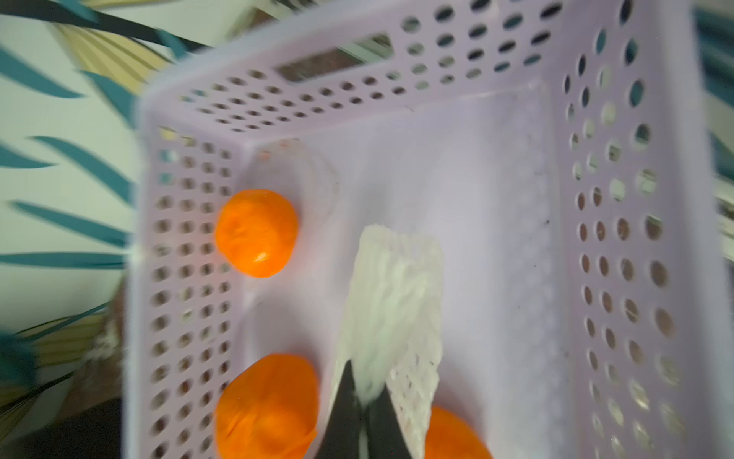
Find out if pixel (609, 437) is farther than 7 centimetres from the camera -> yes
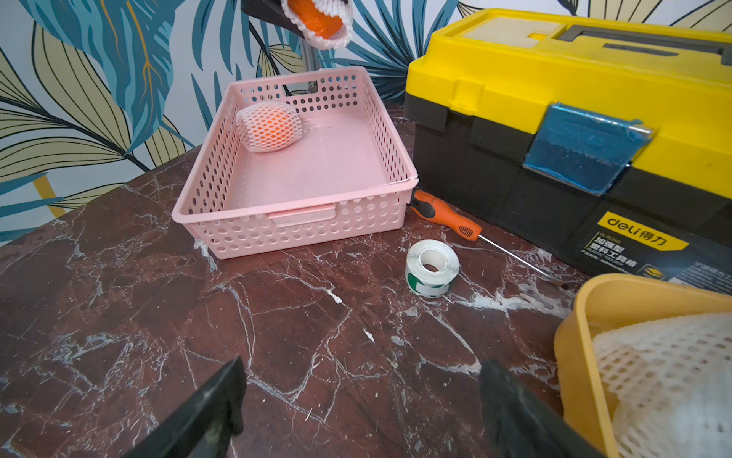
Find out if pixel (264, 291) is farther than 20 centimetres from the camera -> yes
